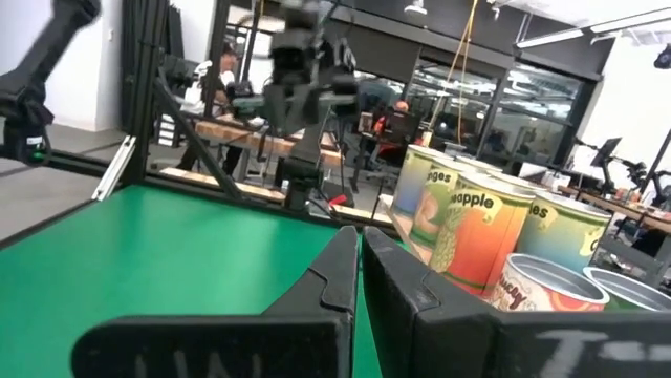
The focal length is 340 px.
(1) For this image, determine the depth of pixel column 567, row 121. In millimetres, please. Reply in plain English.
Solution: The z-distance from the camera to pixel column 567, row 121 is 4816mm.
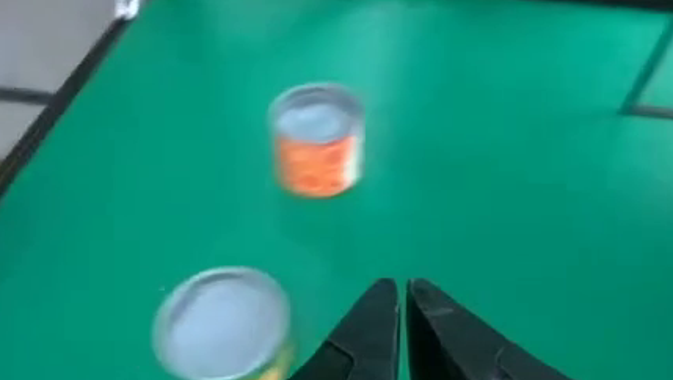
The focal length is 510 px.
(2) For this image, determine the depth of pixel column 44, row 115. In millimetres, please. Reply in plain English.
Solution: The z-distance from the camera to pixel column 44, row 115 is 462mm.
